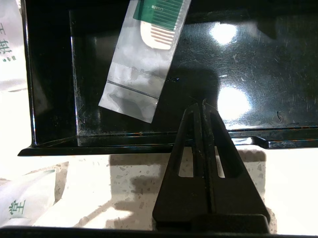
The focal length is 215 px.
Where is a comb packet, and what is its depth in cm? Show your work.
Pixel: (135, 70)
Endpoints: (116, 44), (171, 62)
Apparent size = sqrt((171 - 116)^2 + (62 - 44)^2) = 58 px
Physical size ≈ 4.1 cm
Distance from the camera = focal length * physical size / apparent size = 215 * 4.1 / 58 = 15.2 cm
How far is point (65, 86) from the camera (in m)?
0.147
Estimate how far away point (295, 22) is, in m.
0.141
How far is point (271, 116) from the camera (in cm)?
14.7
